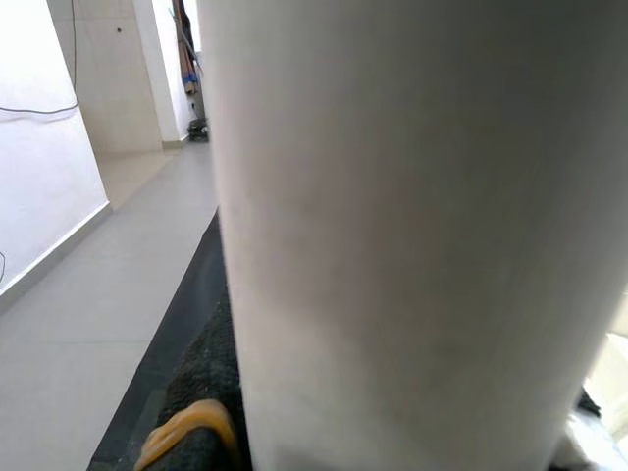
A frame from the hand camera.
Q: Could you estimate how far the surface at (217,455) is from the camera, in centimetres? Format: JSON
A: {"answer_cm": 6.3}
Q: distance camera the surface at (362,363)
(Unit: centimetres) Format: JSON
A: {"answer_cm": 5.7}
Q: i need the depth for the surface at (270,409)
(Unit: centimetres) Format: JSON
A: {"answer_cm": 6.6}
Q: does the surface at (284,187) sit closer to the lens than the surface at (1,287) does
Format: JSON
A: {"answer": true}
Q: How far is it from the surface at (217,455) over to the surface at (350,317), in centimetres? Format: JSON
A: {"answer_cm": 3.3}
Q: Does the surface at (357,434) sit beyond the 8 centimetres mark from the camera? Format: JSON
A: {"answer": false}
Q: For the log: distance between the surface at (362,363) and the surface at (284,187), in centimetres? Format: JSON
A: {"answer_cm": 2.7}
